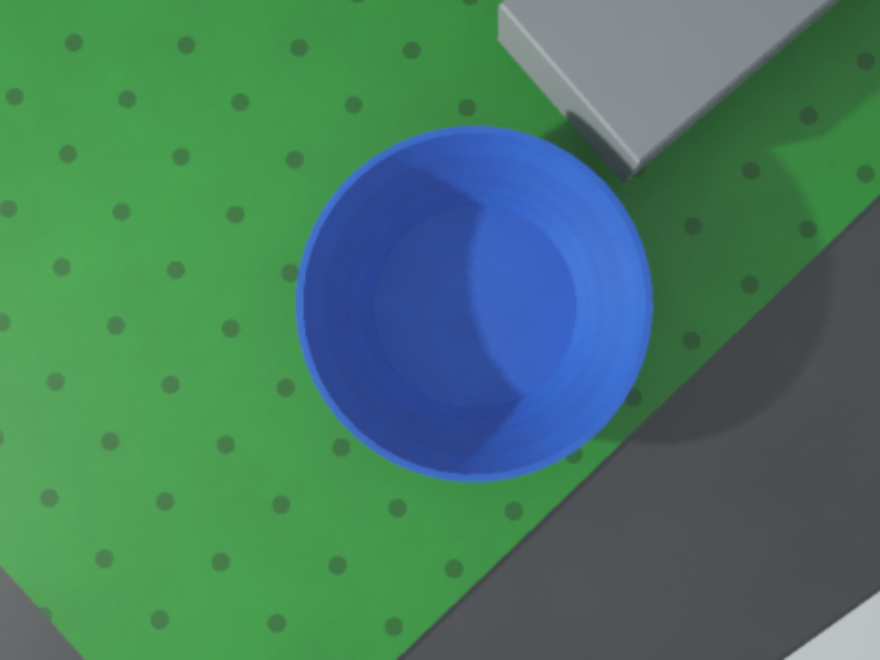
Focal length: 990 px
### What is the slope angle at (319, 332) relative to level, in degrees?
60 deg

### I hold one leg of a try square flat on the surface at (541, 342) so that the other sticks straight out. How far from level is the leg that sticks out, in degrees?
90 deg

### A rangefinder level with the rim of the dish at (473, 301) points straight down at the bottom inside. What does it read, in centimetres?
2.3 centimeters

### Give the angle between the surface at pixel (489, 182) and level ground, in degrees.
57 deg

